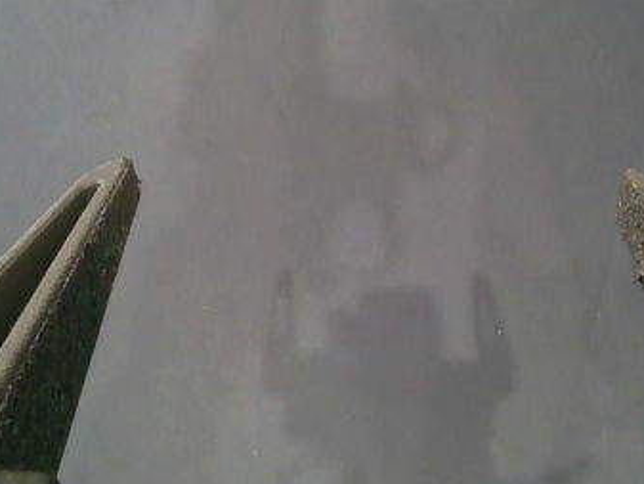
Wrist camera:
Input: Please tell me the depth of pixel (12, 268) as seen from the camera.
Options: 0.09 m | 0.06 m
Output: 0.09 m
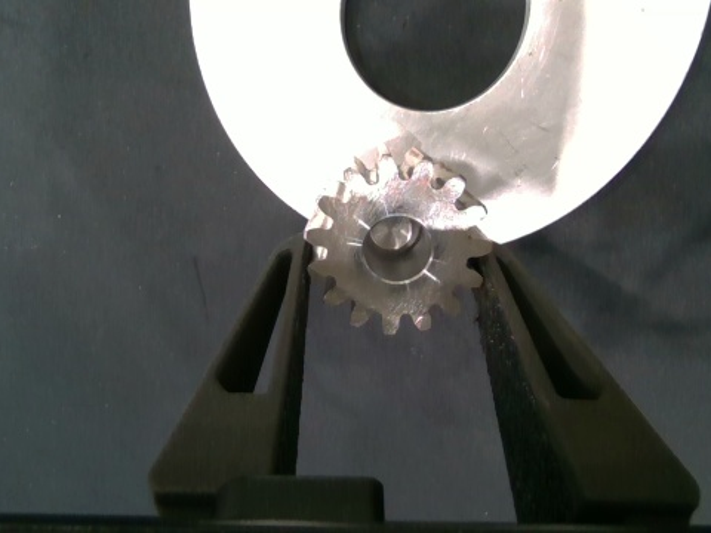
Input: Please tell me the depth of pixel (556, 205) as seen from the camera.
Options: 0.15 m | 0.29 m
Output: 0.15 m
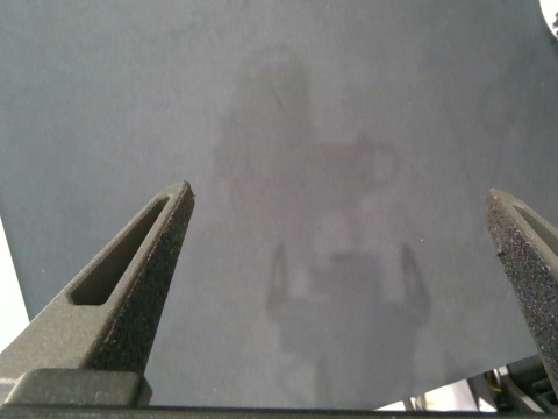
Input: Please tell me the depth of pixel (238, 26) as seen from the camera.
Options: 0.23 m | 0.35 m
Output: 0.35 m
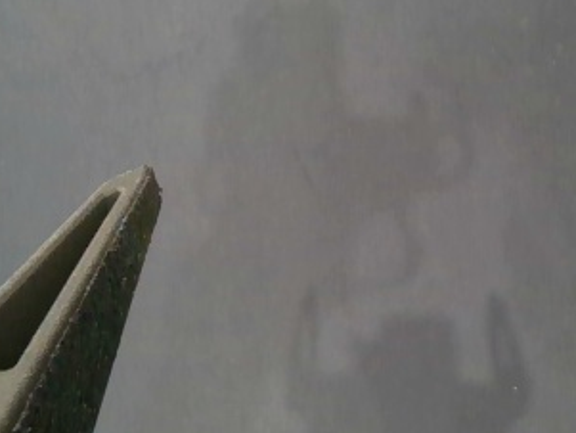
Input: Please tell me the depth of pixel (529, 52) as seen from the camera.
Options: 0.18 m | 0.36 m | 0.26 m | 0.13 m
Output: 0.36 m
